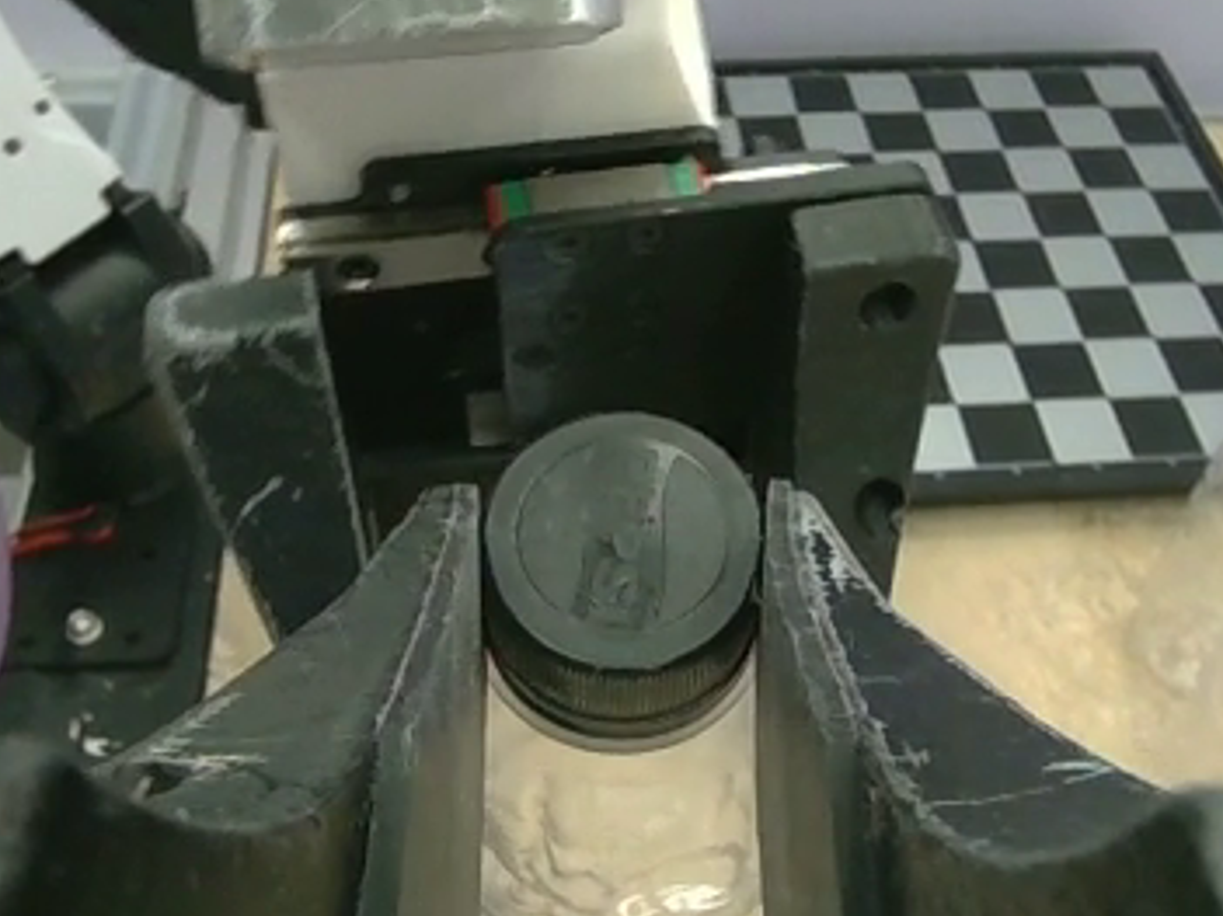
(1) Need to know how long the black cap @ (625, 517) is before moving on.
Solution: Approximately 31 mm.
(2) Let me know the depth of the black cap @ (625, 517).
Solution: Approximately 133 mm.
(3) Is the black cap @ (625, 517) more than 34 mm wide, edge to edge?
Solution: No.
